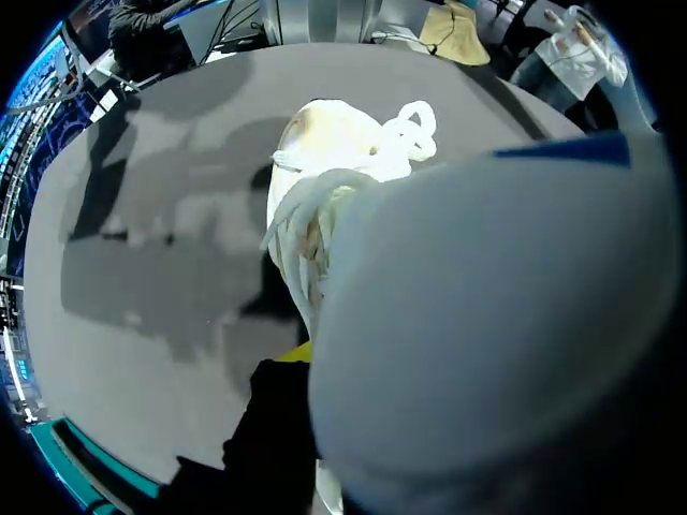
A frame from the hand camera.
Query: Estimate how far pixel x=268, y=94 lies from pixel x=395, y=91 in the physical scene.
A: 20.7cm
B: 14.1cm
Result: B: 14.1cm
Query: Estimate how far pixel x=258, y=88 lies from pixel x=194, y=388 in the physical scene.
A: 61.8cm
B: 30.7cm
Result: B: 30.7cm
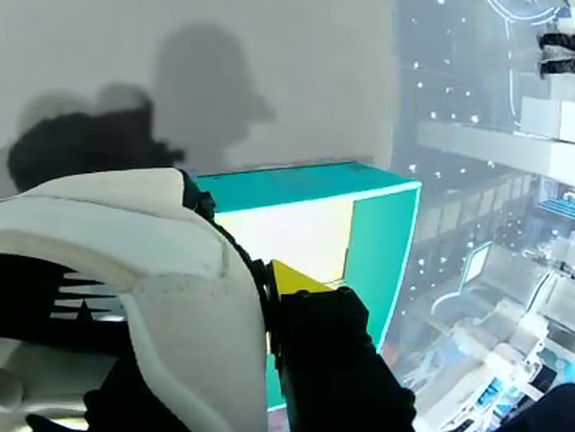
Query: Estimate how far pixel x=487, y=122 lies from pixel x=358, y=225 in the physical scene.
A: 48.3cm
B: 12.0cm
C: 24.1cm
D: 97.1cm
Result: A: 48.3cm
Query: Estimate how far pixel x=212, y=20 lies from pixel x=420, y=131 in the physical scene.
A: 9.9cm
B: 42.1cm
C: 20.4cm
D: 87.1cm
Result: B: 42.1cm
